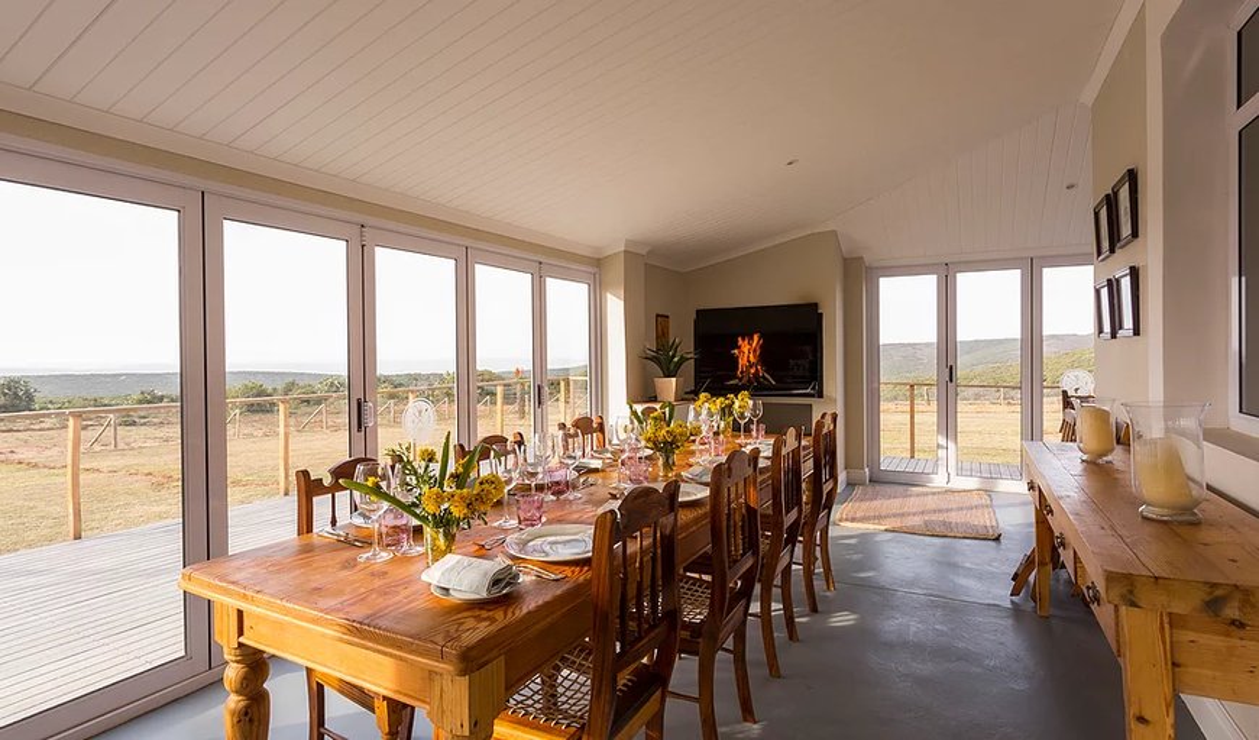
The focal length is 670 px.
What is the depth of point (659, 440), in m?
3.109
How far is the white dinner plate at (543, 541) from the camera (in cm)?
192.6
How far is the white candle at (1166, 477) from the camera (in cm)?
170.9
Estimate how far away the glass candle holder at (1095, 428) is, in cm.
257.4
